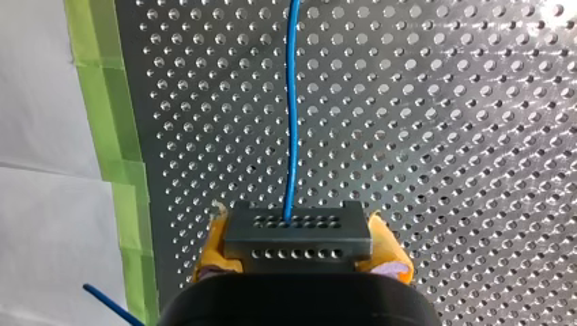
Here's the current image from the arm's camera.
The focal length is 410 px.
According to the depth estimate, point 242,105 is 14.7 in from the camera.
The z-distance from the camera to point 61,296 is 20.8 in.
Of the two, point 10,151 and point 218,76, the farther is point 10,151.
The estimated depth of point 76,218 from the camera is 18.3 in.
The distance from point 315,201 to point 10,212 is 14.4 in.
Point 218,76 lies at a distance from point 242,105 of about 1.3 in.
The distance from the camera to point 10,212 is 19.1 in.
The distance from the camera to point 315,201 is 15.7 in.
